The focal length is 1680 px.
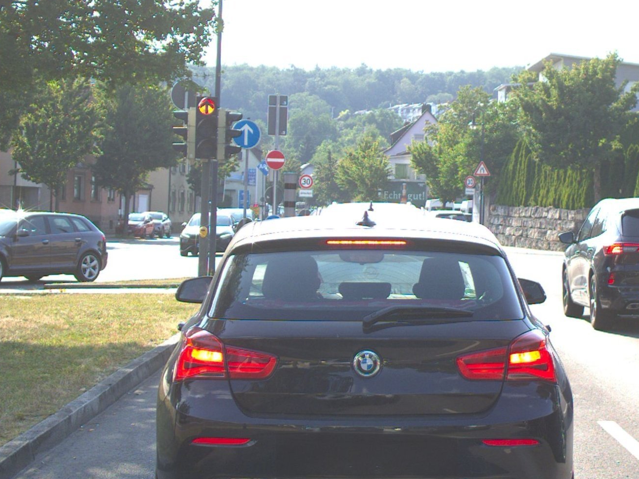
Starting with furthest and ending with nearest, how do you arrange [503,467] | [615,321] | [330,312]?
1. [615,321]
2. [330,312]
3. [503,467]

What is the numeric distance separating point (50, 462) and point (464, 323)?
12.5 feet

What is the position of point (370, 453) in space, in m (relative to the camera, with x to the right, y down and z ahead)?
(0.20, 0.83, 6.50)

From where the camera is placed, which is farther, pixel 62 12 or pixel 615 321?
pixel 615 321

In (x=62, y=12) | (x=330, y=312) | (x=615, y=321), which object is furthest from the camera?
(x=615, y=321)

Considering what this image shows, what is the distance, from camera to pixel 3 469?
28.6ft

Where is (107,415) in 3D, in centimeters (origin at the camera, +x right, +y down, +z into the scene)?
(-147, 121, 1167)

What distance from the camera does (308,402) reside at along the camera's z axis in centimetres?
649

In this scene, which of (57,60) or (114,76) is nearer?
(57,60)

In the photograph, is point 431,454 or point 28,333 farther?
point 28,333

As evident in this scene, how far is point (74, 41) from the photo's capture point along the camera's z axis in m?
18.0

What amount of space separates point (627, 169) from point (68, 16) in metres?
51.0

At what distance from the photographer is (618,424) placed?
11500mm

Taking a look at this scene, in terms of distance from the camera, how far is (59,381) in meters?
12.9

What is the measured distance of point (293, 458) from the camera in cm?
642

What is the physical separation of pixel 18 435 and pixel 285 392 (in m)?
3.77

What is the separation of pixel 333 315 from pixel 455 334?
49 cm

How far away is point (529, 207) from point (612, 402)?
67.3 metres

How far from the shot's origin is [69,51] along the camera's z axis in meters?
17.6

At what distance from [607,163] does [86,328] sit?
47.1m

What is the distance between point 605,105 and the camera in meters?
62.3

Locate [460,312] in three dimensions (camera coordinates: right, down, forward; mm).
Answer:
(592, 303, 7003)

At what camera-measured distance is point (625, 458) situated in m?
10.0
